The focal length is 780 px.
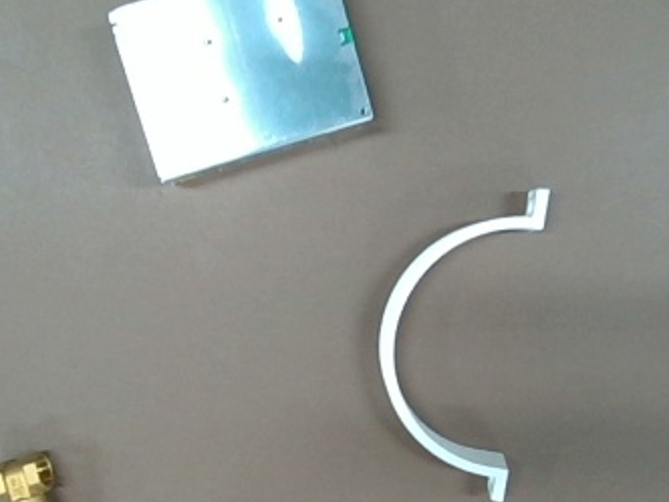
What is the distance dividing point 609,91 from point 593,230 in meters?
0.086

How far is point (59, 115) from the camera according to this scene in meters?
0.497

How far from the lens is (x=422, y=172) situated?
19.81 inches

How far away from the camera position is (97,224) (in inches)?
19.72

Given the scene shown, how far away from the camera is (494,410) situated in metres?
0.511

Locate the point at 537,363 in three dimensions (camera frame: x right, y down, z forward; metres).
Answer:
(0.133, 0.075, 0.510)

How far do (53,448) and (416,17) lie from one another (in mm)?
362

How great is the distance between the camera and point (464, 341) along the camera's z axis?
509 millimetres

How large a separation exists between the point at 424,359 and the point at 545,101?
0.179 metres

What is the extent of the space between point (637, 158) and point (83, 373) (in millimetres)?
383

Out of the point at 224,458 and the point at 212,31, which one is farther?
the point at 224,458

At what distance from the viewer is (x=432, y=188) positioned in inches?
19.83

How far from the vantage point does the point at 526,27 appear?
50.0 centimetres

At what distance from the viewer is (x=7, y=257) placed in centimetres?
50.0

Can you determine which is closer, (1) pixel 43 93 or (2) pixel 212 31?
(2) pixel 212 31

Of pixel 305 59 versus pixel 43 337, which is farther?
pixel 43 337

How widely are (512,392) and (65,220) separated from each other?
310 millimetres

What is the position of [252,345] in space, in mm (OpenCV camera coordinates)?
(-53, 62, 506)

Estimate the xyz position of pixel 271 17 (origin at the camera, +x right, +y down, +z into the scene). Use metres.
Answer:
(-0.036, -0.131, 0.460)

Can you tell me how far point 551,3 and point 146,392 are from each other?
354 mm

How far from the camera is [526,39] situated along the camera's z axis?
1.642 ft
